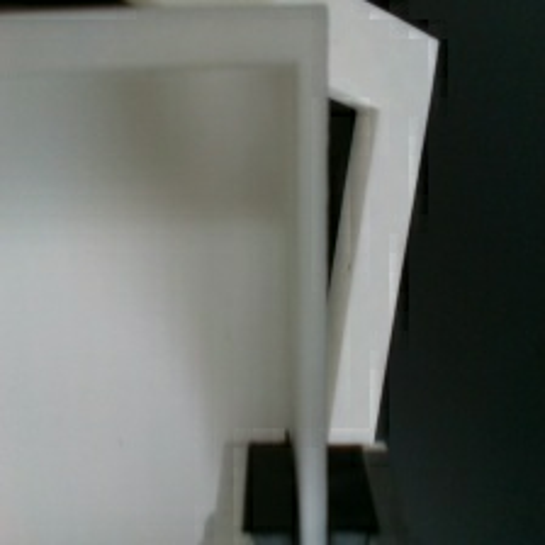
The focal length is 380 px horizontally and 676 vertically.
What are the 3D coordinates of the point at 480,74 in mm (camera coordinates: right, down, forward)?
(97, -52, 183)

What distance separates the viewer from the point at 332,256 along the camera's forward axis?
0.613ft

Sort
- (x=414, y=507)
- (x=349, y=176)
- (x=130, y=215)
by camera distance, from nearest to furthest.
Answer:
(x=130, y=215)
(x=349, y=176)
(x=414, y=507)

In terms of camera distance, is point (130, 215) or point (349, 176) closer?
point (130, 215)

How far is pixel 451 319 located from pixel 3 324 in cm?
19.3

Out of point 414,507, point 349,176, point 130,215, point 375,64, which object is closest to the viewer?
point 130,215

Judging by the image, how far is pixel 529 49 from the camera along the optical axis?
0.184 metres

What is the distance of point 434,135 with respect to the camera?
18.5 centimetres

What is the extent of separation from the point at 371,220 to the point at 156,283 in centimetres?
8.6

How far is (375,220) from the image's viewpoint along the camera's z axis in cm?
16.0

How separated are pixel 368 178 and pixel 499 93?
79 mm

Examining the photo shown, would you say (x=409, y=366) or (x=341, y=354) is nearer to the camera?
(x=341, y=354)

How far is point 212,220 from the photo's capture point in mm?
127

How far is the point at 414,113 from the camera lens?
0.156 metres

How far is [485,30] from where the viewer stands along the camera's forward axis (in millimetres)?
181

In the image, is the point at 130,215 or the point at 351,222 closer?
the point at 130,215

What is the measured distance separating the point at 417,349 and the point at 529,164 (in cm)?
7.5

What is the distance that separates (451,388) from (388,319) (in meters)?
0.061

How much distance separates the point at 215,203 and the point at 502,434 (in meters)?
0.176

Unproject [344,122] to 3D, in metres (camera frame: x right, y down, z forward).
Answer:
(0.032, -0.038, 0.180)

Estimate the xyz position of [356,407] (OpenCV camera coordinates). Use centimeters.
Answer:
(3.5, 3.4, 16.8)

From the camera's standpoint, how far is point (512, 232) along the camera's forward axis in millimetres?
194

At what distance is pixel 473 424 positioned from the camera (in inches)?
8.12
